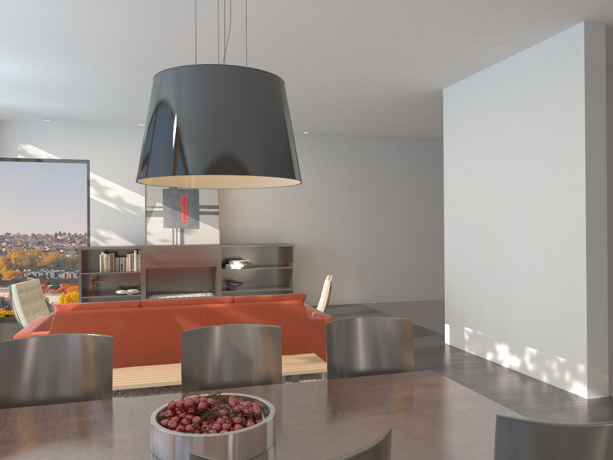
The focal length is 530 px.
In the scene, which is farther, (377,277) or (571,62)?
(377,277)

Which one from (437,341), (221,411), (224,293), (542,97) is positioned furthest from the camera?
(224,293)

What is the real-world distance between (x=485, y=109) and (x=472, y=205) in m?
1.07

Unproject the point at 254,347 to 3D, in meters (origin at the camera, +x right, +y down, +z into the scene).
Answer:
(-0.25, 0.60, 2.61)

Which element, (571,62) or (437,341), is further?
(437,341)

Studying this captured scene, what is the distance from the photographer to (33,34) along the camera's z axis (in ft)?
15.2

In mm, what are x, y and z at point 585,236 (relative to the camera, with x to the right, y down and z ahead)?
(2325, 91, 4430)

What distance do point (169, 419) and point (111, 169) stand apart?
765 cm

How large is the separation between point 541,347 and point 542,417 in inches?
41.9

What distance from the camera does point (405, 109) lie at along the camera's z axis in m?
7.74

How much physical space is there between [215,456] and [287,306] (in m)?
2.98

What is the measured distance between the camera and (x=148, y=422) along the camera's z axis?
6.58 feet

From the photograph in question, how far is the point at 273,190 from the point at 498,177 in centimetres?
478

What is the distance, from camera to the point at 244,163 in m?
1.60

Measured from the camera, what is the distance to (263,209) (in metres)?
9.50

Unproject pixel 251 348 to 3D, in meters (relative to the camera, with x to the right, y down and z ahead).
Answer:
(-0.27, 0.61, 2.61)

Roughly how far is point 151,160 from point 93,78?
16.4 feet

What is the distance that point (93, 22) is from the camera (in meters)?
4.38

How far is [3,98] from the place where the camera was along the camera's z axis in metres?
6.91

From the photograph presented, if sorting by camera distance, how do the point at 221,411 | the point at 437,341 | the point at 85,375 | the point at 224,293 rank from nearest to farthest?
the point at 221,411
the point at 85,375
the point at 437,341
the point at 224,293

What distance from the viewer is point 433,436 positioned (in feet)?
6.07

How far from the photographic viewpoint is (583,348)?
4.45 meters

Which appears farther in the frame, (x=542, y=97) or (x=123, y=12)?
(x=542, y=97)
